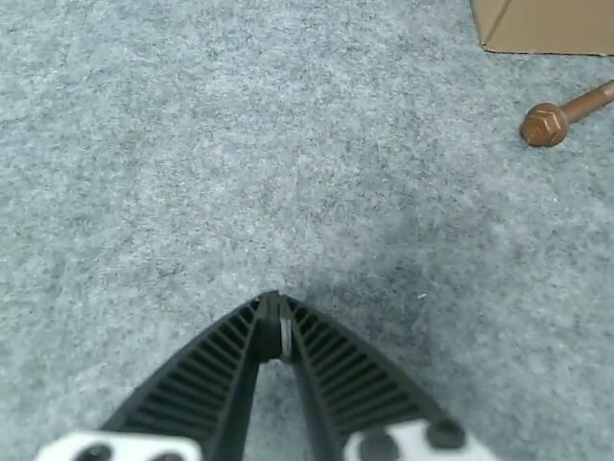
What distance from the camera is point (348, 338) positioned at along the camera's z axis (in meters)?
0.10

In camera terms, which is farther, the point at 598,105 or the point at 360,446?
the point at 598,105

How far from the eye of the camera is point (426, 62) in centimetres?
22.3

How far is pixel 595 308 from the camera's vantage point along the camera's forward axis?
173 mm

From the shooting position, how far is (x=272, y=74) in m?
0.21

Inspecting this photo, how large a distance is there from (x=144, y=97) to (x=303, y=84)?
0.249 feet

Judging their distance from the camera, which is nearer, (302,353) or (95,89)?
(302,353)

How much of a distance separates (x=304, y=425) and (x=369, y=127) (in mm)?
132

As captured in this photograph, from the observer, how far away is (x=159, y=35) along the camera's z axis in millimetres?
221

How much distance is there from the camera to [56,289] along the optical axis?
165mm

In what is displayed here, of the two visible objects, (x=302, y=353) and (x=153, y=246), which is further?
(x=153, y=246)

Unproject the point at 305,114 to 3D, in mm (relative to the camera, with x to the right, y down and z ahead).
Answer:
(0, -55, 205)

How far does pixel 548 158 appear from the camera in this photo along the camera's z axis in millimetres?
202

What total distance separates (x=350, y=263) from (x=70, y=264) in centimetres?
11.0

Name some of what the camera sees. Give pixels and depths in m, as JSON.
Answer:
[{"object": "bolt", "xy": [561, 114], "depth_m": 0.191}]

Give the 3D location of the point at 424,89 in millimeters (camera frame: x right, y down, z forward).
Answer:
(59, -70, 215)

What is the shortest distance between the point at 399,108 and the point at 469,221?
0.07 meters

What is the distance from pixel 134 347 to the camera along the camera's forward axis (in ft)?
0.52
